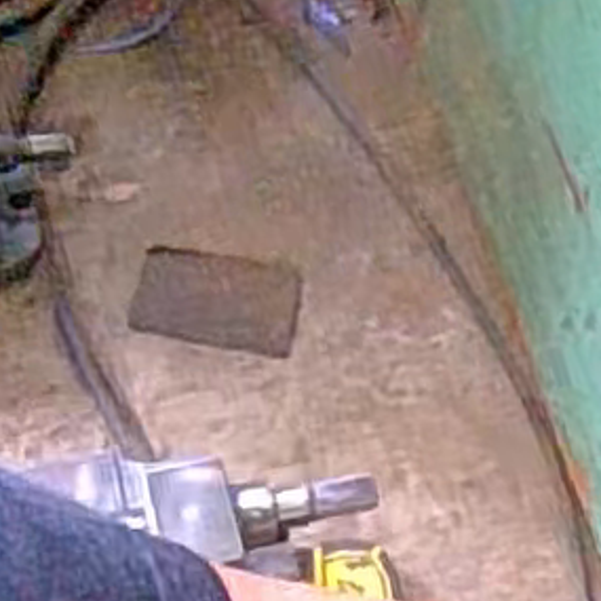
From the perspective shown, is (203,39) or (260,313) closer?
(260,313)

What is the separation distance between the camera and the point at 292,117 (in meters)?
1.097

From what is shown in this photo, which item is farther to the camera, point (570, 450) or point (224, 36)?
point (224, 36)

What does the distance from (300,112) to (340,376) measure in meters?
0.230

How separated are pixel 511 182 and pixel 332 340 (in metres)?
0.175

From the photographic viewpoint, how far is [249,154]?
107.6 centimetres

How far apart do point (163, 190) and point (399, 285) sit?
194 mm

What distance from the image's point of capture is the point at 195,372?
98.6 centimetres

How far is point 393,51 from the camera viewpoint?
43.97 inches

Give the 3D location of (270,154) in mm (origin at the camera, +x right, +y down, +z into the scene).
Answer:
(-23, -114, 1077)

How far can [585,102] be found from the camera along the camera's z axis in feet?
2.772

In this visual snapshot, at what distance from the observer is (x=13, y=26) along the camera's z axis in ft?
3.551

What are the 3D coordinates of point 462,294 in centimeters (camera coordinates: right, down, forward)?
(12.2, -0.5, 104.7)

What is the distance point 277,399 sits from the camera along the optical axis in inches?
38.75

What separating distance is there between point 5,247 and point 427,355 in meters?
0.314

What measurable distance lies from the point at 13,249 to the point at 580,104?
1.294 feet

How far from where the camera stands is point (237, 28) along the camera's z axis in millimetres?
1135

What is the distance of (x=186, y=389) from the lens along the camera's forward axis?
3.205 feet

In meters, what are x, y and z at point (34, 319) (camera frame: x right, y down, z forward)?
(-0.197, 0.014, 1.009)

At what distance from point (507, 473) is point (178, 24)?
1.471 ft

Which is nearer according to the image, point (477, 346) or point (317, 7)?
point (477, 346)
